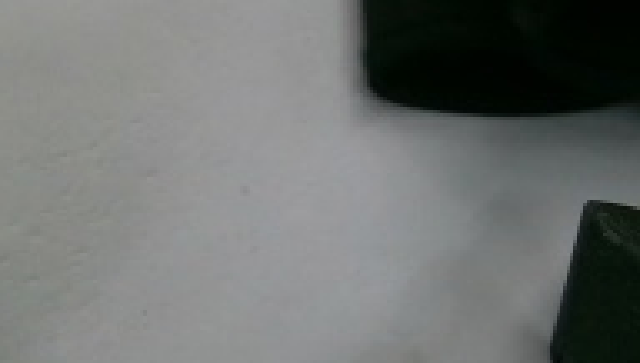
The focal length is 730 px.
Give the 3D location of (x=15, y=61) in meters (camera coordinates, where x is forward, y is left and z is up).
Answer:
(0.113, 0.049, 0.020)

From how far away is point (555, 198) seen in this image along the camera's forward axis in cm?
11.9

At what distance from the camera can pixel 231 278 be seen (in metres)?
0.102

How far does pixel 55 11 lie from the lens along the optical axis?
119 mm

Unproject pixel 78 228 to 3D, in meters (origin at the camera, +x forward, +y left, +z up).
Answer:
(0.101, 0.035, -0.007)

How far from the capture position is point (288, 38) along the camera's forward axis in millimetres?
125

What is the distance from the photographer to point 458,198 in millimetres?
115

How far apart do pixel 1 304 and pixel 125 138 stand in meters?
0.032

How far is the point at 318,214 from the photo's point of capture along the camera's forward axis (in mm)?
109

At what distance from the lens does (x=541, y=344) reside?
106 mm

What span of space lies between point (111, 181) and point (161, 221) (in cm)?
1.0

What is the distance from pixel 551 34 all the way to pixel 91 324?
0.258 feet

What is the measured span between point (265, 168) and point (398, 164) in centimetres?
2.1

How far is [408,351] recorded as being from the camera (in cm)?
10.1

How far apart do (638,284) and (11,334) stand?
0.248 feet

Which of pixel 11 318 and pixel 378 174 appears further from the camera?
pixel 378 174

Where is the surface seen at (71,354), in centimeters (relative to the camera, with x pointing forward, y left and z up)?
(9.2, 3.3, -2.3)

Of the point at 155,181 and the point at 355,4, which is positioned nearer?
the point at 155,181

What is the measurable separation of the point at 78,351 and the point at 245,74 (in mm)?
52

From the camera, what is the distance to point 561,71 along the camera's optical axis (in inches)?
4.70
